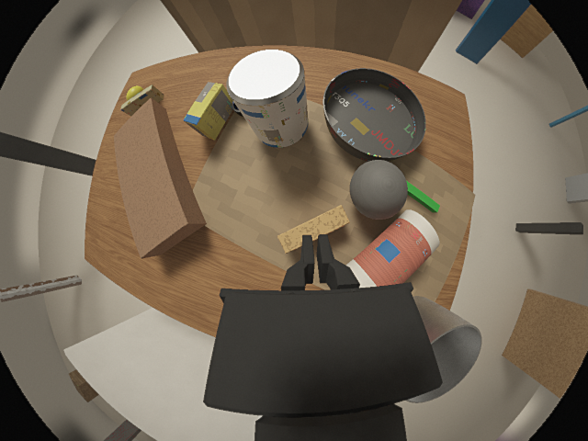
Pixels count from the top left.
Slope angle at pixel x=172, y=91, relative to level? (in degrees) 0 degrees
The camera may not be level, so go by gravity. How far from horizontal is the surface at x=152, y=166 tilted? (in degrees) 0 degrees
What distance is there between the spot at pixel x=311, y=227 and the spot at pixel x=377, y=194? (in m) 0.08 meters
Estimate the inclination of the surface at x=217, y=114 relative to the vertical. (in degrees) 0 degrees
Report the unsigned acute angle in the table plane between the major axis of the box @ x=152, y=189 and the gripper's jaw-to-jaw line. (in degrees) 62 degrees
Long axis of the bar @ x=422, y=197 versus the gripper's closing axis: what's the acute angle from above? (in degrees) 31 degrees
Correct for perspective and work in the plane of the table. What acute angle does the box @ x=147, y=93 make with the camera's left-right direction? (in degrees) 9 degrees
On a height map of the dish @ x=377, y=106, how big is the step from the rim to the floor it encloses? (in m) 0.03 meters
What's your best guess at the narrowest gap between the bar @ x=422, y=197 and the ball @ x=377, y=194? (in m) 0.01 meters
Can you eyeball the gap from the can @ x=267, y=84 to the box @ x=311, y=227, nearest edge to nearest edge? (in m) 0.10 meters
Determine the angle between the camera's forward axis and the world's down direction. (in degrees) 6 degrees
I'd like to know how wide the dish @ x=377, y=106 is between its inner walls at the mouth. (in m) 0.14 meters
